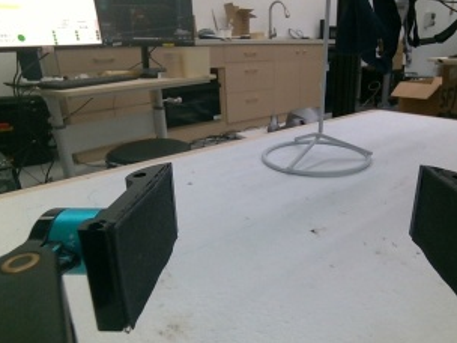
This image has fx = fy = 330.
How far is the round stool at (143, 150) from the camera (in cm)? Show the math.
True size ≈ 29.9 cm
Endpoints: (105, 158), (184, 142)
Size in pixels = √((184 - 105)² + (158 - 142)²) = 81 px
Depth = focal length · true size / size in pixels = 330 · 29.9 / 81 = 121.8 cm
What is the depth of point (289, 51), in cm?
331.8
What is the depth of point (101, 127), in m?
1.76
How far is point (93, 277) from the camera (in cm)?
6.8
